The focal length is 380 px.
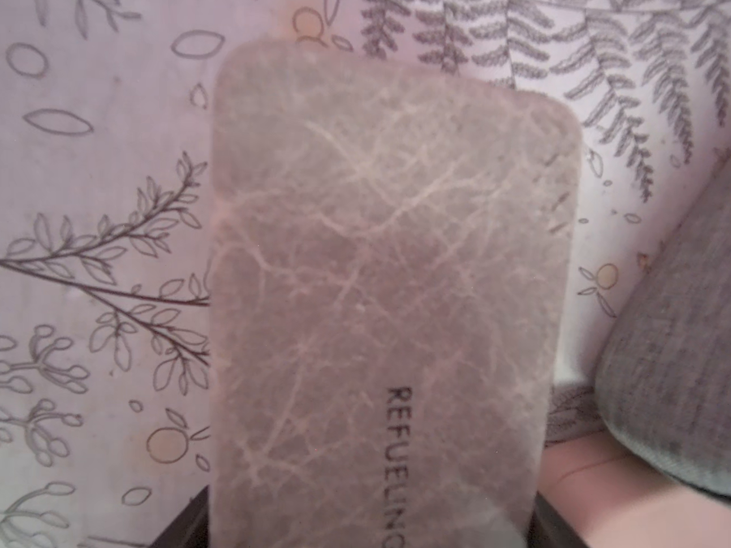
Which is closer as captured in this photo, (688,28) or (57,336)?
(57,336)

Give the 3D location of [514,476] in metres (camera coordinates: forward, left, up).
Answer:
(0.075, -0.030, -0.038)

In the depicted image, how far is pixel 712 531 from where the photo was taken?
10.2 cm

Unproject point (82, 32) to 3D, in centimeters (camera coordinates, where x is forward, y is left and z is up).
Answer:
(8.1, 5.7, 4.6)

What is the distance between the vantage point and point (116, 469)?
92 mm

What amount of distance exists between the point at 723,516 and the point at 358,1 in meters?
0.16

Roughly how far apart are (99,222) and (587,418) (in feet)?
0.50

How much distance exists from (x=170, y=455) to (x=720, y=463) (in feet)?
0.42

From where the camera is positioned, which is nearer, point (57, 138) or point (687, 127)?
point (57, 138)

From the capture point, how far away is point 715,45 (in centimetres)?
11.8

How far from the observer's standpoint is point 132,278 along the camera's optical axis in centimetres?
8.8

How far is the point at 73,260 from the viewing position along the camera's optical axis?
85 millimetres

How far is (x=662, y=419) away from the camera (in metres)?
0.09

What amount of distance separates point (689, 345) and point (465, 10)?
9.9 cm

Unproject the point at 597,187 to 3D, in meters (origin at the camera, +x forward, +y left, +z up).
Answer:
(0.114, -0.071, 0.025)

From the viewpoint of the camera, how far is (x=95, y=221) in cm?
8.5

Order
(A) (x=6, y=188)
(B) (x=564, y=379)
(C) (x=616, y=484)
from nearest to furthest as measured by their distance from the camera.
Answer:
(A) (x=6, y=188) < (C) (x=616, y=484) < (B) (x=564, y=379)

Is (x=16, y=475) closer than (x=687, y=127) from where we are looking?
Yes

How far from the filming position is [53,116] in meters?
0.08

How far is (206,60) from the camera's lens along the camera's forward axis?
3.39 inches

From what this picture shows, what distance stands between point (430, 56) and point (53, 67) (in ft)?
0.27

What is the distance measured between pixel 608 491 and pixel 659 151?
0.10 metres

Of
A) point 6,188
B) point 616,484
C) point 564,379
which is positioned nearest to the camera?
point 6,188
